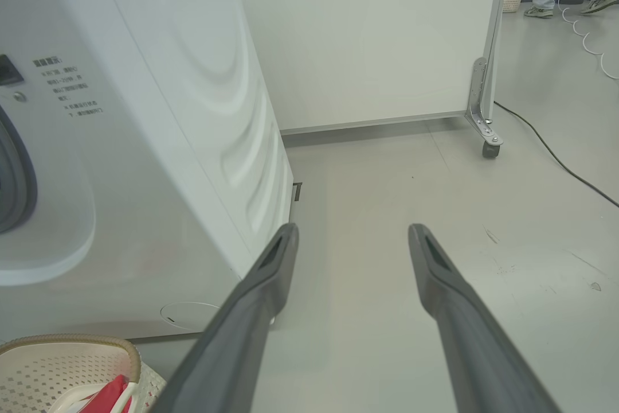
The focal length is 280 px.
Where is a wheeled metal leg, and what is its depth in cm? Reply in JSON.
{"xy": [491, 148], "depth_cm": 76.0}
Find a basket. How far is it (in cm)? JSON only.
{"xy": [42, 371], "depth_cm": 39.0}
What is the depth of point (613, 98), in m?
0.954
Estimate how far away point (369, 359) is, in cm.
43.7
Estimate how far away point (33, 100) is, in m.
0.207
